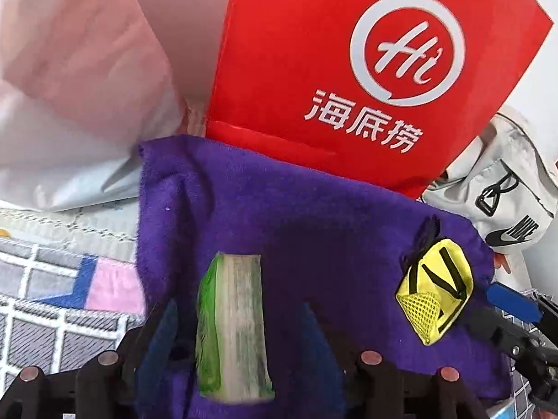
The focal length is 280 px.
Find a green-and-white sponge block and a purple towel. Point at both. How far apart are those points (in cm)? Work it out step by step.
Green-and-white sponge block: at (233, 331), depth ≈ 12.3 cm
Purple towel: at (290, 235), depth ≈ 21.8 cm
Difference in the image plane ≈ 6.0 cm
Depth difference = 21.8 - 12.3 = 9.5 cm
Straight-line distance = √(difference in the image plane² + depth difference²) = √(6.0² + 9.5²) = 11.2 cm
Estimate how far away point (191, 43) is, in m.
0.22
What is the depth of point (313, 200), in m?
0.22
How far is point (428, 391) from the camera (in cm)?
6.1
